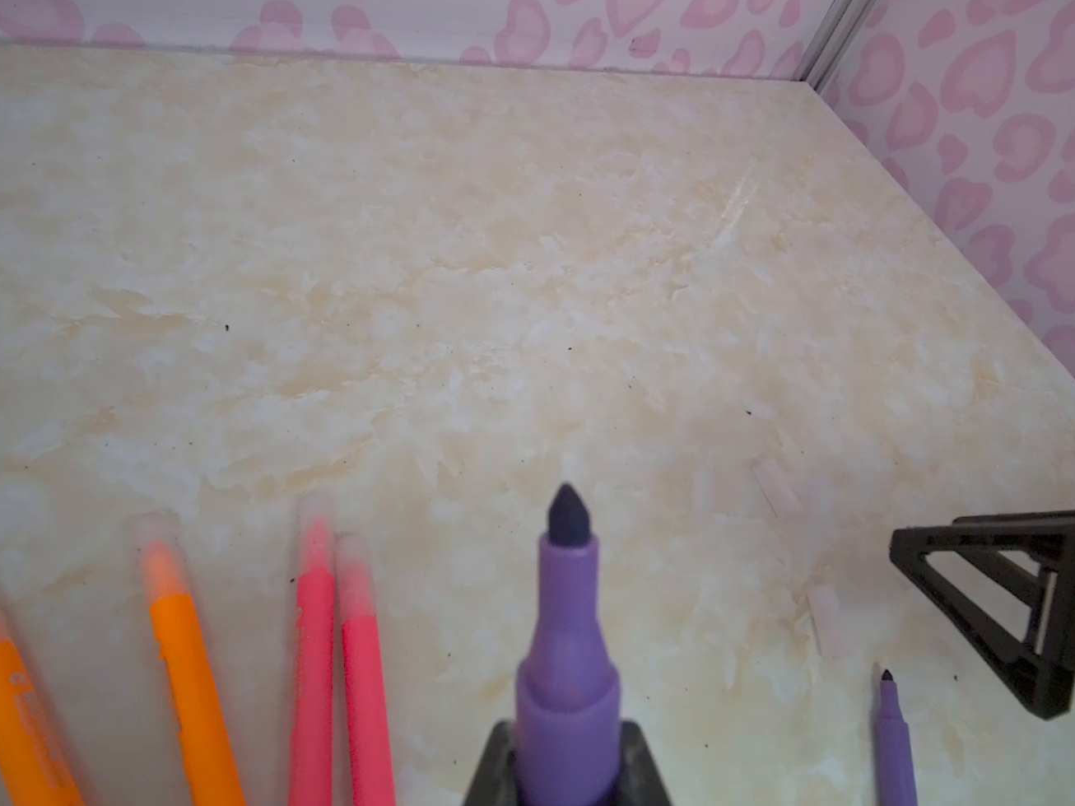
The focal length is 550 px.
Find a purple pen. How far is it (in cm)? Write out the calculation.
Location: (570, 687)
Endpoints: (516, 708), (619, 708)
Size in the image = 619 - 516 = 103 px
True size ≈ 1.3 cm
Distance from the camera = focal length × true size / size in the image = 550 × 1.3 / 103 = 6.9 cm
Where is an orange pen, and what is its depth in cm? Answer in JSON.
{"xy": [37, 780], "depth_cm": 18.8}
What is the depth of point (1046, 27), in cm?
53.5
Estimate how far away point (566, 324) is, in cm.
37.8
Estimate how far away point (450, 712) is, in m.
0.244
